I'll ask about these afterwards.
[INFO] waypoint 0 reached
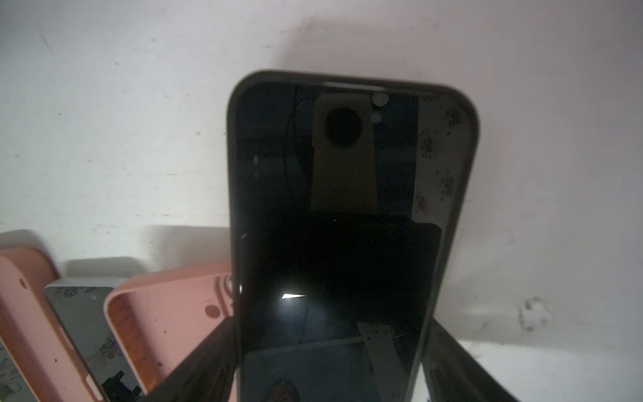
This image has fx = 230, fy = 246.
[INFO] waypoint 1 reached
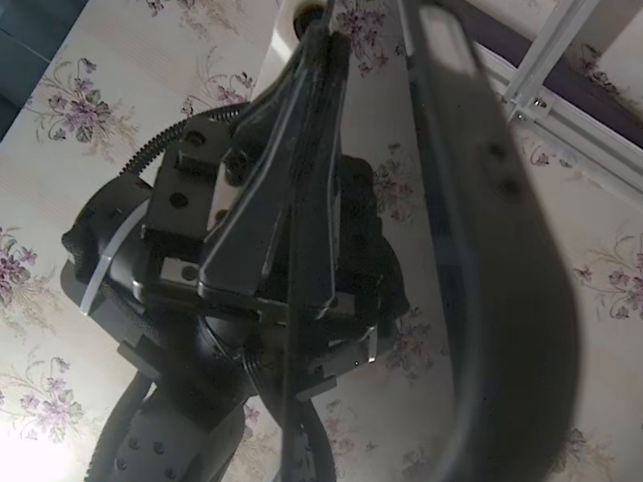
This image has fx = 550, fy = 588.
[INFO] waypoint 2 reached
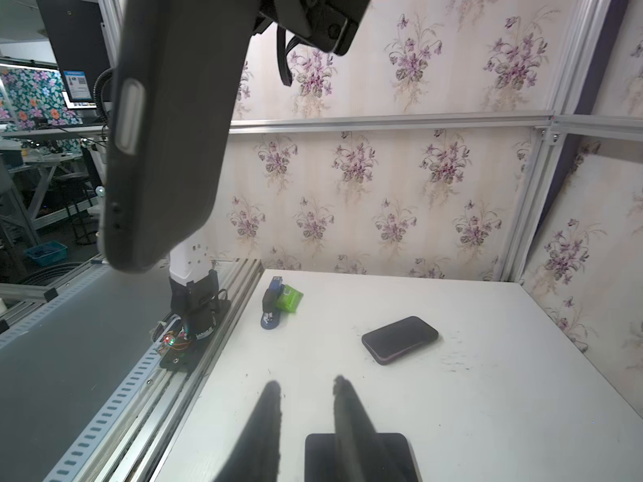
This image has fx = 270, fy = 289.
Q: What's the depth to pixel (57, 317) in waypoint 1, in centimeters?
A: Approximately 73.6 cm
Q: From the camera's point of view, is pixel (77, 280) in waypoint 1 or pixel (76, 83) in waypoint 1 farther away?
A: Pixel (76, 83) in waypoint 1
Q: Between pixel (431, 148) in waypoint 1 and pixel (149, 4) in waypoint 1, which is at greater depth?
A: Pixel (149, 4) in waypoint 1
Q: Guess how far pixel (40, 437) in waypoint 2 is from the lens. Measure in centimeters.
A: Approximately 38.4 cm
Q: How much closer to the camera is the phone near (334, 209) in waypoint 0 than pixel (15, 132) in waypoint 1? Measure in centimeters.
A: 69.4 cm
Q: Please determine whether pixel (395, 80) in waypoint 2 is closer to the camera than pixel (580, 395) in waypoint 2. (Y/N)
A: N
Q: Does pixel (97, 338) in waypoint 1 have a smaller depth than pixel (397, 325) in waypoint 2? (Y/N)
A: N
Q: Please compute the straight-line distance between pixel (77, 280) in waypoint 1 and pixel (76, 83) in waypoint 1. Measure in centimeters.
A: Approximately 56.1 cm
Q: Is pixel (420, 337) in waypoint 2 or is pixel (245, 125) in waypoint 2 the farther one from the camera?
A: Pixel (245, 125) in waypoint 2
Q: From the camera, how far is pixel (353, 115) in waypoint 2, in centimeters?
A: Approximately 68.7 cm
